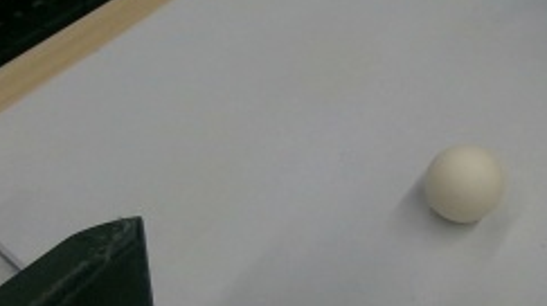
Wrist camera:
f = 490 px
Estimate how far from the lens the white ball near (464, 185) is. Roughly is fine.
The z-distance from the camera to the white ball near (464, 185) is 24cm.
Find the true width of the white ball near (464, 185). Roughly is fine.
In reality, the white ball near (464, 185) is 4cm wide.
